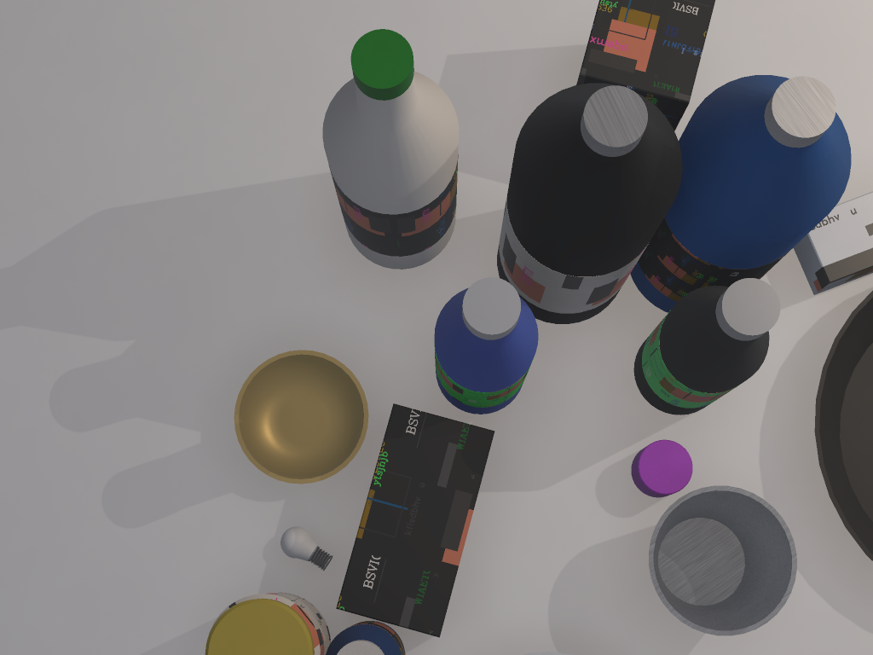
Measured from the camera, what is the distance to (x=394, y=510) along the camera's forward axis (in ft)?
2.88

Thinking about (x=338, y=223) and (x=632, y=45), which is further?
(x=338, y=223)

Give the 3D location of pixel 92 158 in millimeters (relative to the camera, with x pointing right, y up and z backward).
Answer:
(-237, 117, -995)

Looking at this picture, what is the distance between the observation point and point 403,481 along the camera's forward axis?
882mm

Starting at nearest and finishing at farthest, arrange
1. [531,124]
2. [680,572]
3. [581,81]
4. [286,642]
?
[531,124], [286,642], [581,81], [680,572]

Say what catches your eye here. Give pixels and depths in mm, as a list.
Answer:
- bowl (301, 416): 960 mm
- bulb (303, 547): 931 mm

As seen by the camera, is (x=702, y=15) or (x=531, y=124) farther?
(x=702, y=15)

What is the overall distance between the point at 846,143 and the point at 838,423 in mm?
266

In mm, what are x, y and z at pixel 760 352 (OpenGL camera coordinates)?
(182, -14, -812)

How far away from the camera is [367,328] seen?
97.4 centimetres

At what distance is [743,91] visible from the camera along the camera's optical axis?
73.2 centimetres

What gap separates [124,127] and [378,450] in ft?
0.93

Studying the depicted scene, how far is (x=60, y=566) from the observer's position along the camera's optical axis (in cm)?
94.7

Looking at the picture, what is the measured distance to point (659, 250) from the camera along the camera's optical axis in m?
0.87

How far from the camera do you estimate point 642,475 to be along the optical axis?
921 millimetres

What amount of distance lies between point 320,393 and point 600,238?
0.947ft

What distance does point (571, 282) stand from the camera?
838 millimetres

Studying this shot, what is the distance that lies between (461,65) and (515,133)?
0.06m
